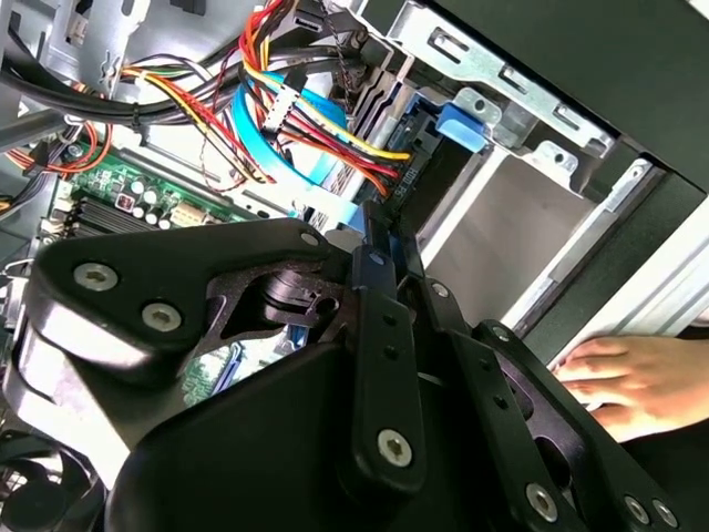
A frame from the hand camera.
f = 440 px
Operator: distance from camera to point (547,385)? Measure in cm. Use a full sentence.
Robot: The camera sees point (547,385) at a depth of 10.8 cm.
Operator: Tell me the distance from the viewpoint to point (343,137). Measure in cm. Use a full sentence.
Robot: The camera sees point (343,137) at a depth of 15.0 cm.
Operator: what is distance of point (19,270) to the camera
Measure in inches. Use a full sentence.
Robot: The range from the camera to point (19,270) is 11.7 in.
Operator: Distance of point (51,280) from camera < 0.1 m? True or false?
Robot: True.
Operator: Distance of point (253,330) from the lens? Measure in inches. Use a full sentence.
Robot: The depth of point (253,330) is 4.1 in.
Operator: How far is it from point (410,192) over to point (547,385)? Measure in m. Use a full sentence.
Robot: A string stretched from point (410,192) to point (547,385) would measure 0.081 m.
